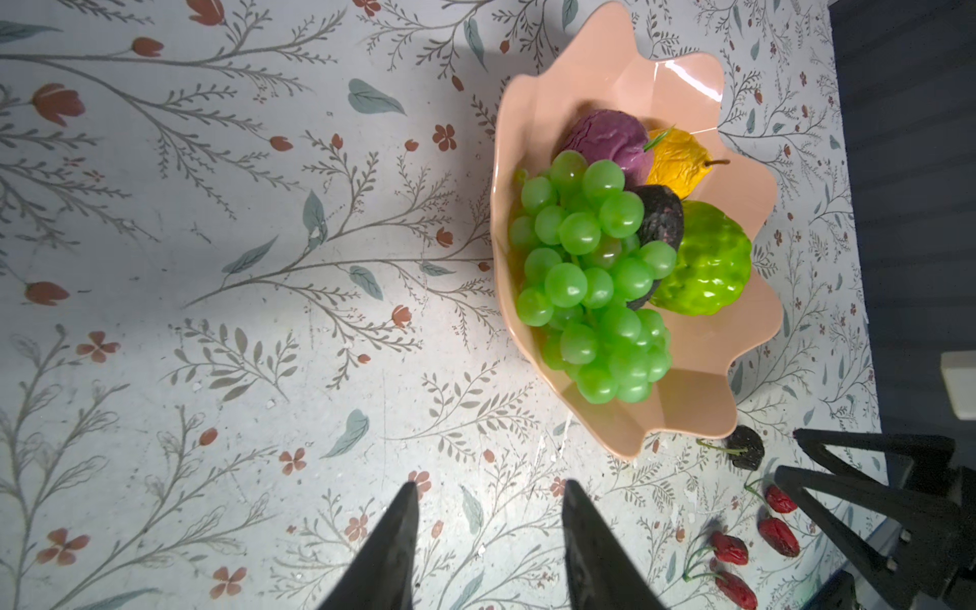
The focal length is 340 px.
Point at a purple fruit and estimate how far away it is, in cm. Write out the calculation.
Pixel: (608, 134)
Endpoints: (577, 121), (652, 165)
Span in the image = sqrt((652 - 577)^2 + (165 - 121)^2) = 87 px
Physical span ≈ 5.2 cm
Depth = focal length * physical span / span in the image = 340 * 5.2 / 87 = 20.3 cm
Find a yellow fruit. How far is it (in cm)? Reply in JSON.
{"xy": [682, 161], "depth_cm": 22.1}
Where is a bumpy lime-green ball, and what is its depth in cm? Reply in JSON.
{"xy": [706, 282], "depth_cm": 21.2}
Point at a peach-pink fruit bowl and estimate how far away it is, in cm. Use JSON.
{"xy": [601, 74], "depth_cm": 22.0}
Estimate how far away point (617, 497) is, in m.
0.270
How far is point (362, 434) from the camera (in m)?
0.190
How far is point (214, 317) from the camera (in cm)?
16.3
